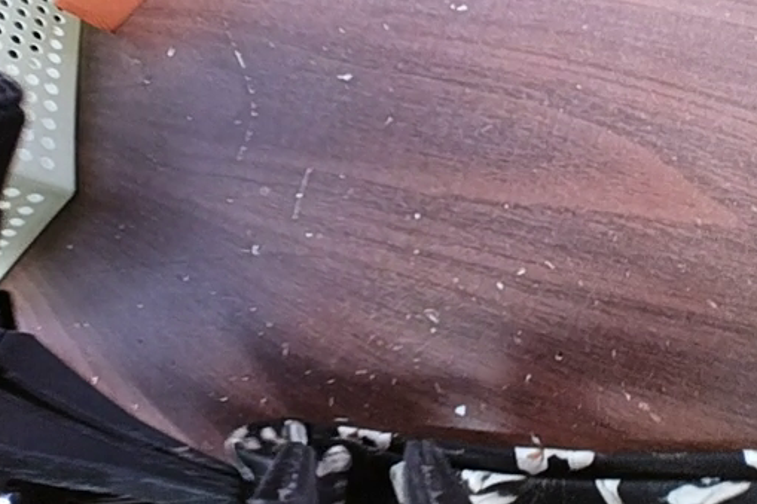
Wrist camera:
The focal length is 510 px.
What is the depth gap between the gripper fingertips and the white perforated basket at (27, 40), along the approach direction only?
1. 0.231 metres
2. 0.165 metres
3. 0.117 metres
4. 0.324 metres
1
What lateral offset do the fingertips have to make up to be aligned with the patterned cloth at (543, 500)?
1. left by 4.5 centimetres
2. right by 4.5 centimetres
2
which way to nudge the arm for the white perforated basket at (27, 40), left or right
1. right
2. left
2
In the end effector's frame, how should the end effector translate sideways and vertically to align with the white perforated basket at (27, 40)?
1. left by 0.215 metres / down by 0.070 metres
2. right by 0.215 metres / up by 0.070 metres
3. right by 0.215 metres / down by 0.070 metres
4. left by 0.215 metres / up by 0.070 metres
4
